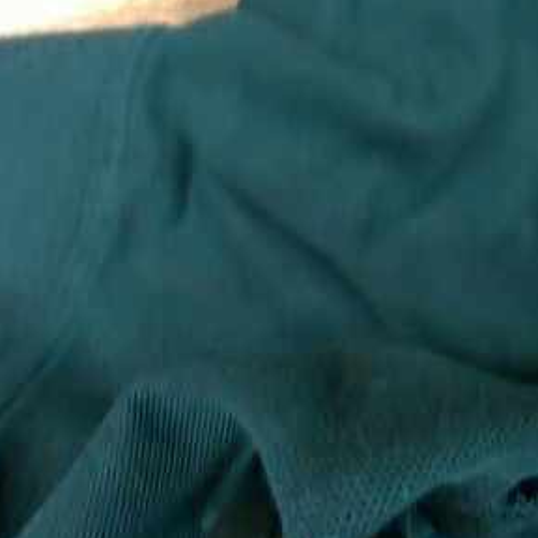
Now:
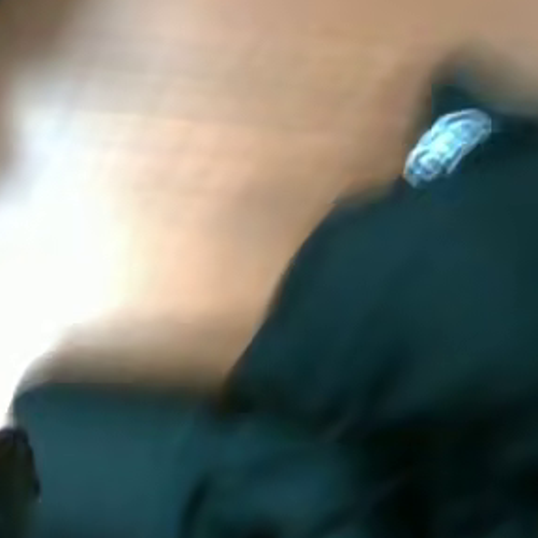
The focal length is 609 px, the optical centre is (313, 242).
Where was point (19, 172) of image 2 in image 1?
out of view
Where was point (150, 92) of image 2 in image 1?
out of view
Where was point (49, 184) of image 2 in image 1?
out of view
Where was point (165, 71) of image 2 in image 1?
out of view
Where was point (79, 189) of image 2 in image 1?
out of view
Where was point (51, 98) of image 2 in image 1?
out of view
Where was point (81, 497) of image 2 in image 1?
out of view
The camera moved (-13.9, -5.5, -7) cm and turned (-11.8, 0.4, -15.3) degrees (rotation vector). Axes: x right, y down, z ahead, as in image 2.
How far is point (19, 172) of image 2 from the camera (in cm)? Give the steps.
In image 1: out of view, so can't triangulate
Depth by eye: about 22.1 cm
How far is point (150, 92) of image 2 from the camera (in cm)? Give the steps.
In image 1: out of view, so can't triangulate
Depth by eye: about 22.3 cm
